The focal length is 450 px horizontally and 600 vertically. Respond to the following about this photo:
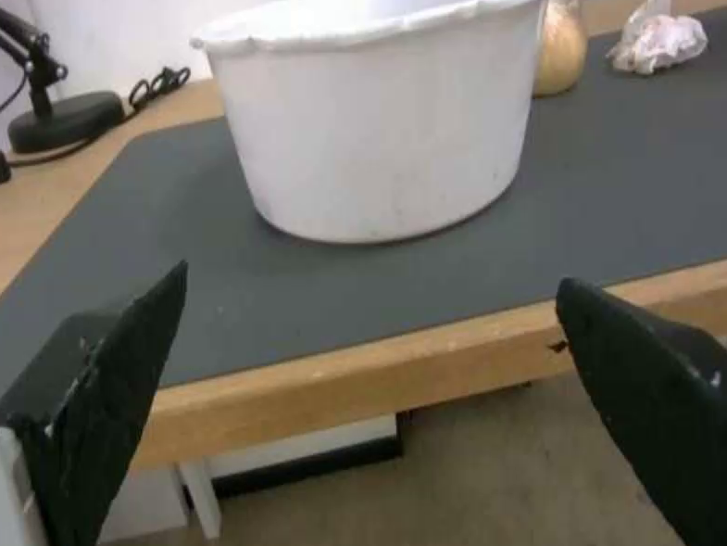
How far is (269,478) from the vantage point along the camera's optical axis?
110.2 centimetres

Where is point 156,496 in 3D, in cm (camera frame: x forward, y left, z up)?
(102.2, 49.2, -39.7)

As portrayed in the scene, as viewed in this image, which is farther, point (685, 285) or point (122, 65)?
point (122, 65)

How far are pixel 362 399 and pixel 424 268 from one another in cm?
6.5

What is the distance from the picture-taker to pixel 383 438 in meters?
1.133

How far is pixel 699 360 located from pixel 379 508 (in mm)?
1036

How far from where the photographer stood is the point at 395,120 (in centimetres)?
21.4

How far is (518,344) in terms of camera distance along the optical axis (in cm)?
19.7

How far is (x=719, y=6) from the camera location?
59.9 cm

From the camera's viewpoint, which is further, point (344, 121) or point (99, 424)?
point (344, 121)

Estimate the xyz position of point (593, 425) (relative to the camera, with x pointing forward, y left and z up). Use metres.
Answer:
(1.159, -0.576, -0.287)

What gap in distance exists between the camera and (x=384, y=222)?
24.2 cm

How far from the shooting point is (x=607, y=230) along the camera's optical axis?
239mm

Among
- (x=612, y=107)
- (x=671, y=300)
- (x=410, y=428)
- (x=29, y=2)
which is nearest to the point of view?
(x=671, y=300)

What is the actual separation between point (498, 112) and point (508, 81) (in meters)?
0.012

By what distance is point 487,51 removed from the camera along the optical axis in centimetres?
21.3

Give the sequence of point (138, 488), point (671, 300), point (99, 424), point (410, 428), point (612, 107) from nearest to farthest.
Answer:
point (99, 424)
point (671, 300)
point (612, 107)
point (138, 488)
point (410, 428)

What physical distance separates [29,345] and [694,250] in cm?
32.6

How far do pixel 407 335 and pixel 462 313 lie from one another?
0.026 m

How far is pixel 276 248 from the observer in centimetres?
26.5

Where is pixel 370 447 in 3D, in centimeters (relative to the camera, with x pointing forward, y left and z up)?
(112.8, -1.7, -32.8)

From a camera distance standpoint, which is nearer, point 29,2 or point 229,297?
point 229,297

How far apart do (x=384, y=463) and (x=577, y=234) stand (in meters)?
0.964
